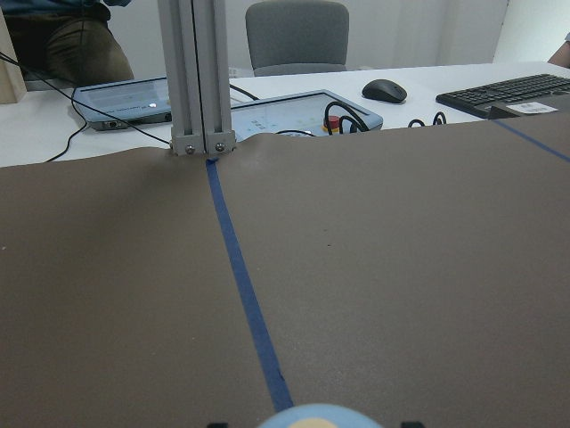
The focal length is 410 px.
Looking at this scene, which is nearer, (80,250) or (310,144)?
(80,250)

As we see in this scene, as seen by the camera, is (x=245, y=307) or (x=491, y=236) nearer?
(x=245, y=307)

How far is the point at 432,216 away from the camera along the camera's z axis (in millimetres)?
363

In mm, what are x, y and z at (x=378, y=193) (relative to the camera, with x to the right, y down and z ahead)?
(90, -22, 397)

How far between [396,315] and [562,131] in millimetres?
434

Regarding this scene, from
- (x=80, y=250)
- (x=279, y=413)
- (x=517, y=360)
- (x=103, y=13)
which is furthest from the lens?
(x=103, y=13)

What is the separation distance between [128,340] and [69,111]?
0.78 metres

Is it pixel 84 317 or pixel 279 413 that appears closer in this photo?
pixel 279 413

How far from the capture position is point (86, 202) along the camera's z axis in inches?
14.72

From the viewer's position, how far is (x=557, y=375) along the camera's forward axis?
227 millimetres

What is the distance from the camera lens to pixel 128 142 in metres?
0.74

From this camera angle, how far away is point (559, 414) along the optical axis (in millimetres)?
207

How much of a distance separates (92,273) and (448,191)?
12.66 inches

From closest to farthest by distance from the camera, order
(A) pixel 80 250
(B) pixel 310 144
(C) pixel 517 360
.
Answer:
(C) pixel 517 360
(A) pixel 80 250
(B) pixel 310 144

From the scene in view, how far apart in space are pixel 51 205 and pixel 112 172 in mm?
72

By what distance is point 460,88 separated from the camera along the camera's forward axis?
3.423 ft

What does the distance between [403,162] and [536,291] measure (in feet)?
0.67

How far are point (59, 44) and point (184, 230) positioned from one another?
1.09 m

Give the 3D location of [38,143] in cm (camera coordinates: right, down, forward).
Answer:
(-44.0, -13.0, 73.7)

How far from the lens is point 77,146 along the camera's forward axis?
2.371 ft

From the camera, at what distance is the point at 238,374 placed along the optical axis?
22.5cm

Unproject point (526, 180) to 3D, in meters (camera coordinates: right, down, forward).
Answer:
(0.247, -0.036, 0.422)

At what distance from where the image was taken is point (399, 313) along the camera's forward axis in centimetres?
26.5
